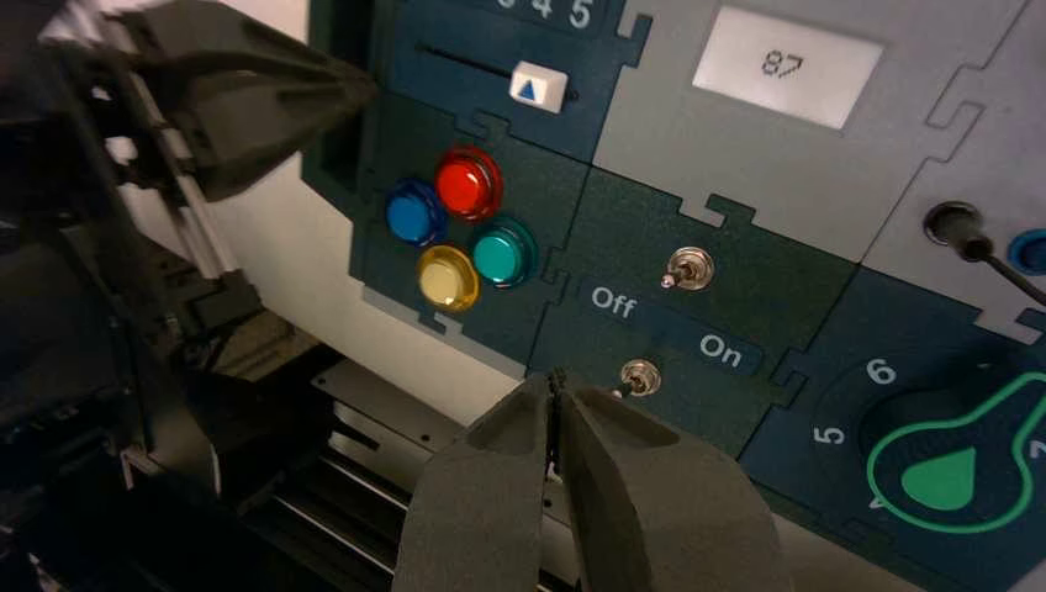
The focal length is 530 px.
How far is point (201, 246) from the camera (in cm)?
16.5
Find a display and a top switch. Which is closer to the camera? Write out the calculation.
Display: at (786, 64), depth ≈ 16.8 cm
Top switch: at (688, 270), depth ≈ 20.3 cm
Depths: 16.8 < 20.3
Answer: display
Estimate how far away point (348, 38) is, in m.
0.237
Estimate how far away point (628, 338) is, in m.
0.225
